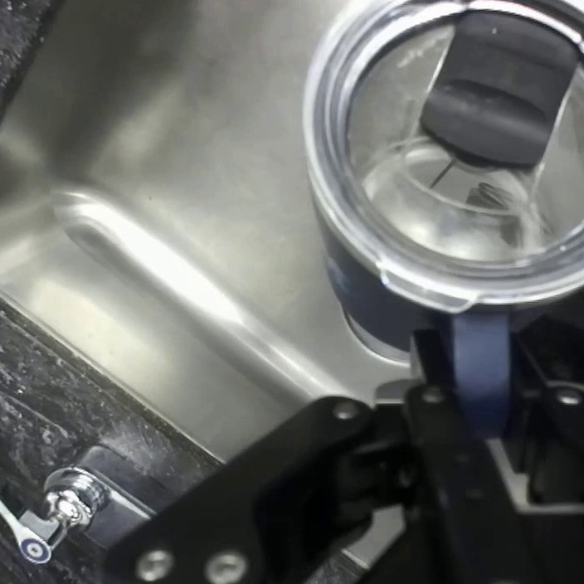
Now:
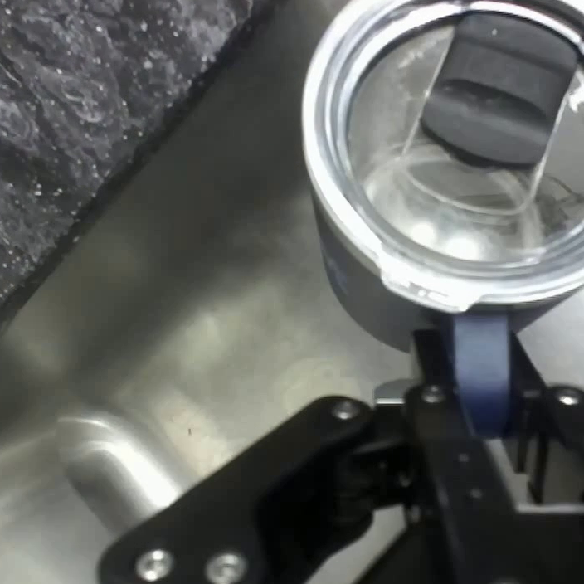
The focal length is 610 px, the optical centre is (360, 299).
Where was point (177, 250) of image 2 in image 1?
[113, 51]
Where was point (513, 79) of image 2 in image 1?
moved
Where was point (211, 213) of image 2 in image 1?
[133, 18]
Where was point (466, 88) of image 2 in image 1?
moved
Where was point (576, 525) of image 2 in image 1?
on the gripper
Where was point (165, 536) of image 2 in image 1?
on the gripper
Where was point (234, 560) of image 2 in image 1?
on the gripper
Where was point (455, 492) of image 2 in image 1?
on the gripper
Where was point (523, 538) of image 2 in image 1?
on the gripper
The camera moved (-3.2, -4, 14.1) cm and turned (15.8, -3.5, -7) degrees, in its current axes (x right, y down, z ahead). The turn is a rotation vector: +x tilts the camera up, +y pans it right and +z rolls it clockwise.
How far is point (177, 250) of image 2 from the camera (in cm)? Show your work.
Same point in image 1: (113, 51)
Lens distortion: small
Without the rotation = (113, 51) rotated by (-15.8, 3.5, 7) degrees = (191, 211)
Shift in y = 211 − 250 = -39 px
Pixels from centre = 211 − 299 = -88 px
Depth = (focal length × move down − pixels from centre × move ahead) ÷ shift = (610 × (-4) − (-88) × 14.1) ÷ (-39) = (-2440 − (-1240.8)) ÷ (-39) = -1199.2 ÷ (-39) = 30.7 cm
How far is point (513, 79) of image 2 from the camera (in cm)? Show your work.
Same point in image 1: it moved, so can't triangulate
Depth by eye ≈ 14.7 cm
